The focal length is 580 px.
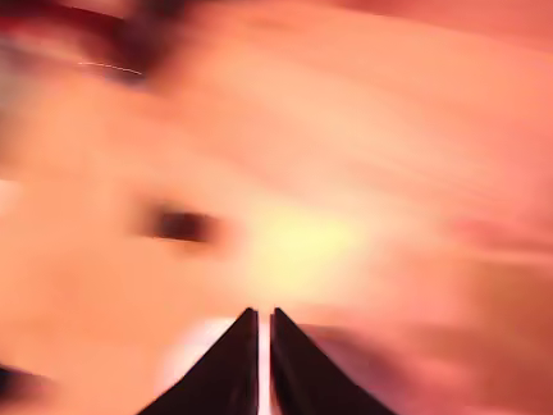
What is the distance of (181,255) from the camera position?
49.1 cm

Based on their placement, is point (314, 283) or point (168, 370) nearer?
point (314, 283)

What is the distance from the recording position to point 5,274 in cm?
73.8

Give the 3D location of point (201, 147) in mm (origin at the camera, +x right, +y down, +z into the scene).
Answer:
(-68, -54, 523)

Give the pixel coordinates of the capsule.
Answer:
(181, 226)

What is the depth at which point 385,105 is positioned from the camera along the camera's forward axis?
0.388 meters

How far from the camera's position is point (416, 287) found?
0.331 m

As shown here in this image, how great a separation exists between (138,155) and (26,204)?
25.8 centimetres

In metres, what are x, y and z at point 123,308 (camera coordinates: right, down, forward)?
(-0.138, 0.091, 0.524)

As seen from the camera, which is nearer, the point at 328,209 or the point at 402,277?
the point at 402,277

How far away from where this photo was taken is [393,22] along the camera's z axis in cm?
40.7

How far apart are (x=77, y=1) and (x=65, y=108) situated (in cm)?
23.4

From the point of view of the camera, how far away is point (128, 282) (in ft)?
1.748

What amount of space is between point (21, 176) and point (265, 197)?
517 millimetres

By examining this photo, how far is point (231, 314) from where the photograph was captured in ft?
1.397

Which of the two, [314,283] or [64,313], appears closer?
[314,283]

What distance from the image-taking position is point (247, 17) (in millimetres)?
540

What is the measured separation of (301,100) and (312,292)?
15.4 centimetres
